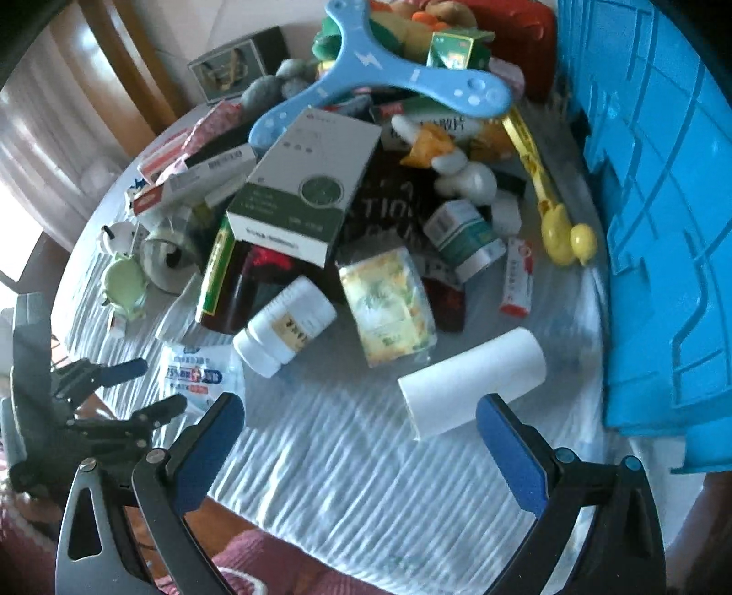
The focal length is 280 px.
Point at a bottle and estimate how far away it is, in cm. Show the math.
Position in the image: (301, 312)
Opposite edges: (264, 306), (303, 348)
Apparent span = √((303 - 264)² + (348 - 306)²) = 57 px
True span ≈ 4.2 cm
Depth = focal length × true span / apparent span = 280 × 4.2 / 57 = 20.6 cm
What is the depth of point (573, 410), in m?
0.17
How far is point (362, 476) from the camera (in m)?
0.18
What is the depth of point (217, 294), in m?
0.21
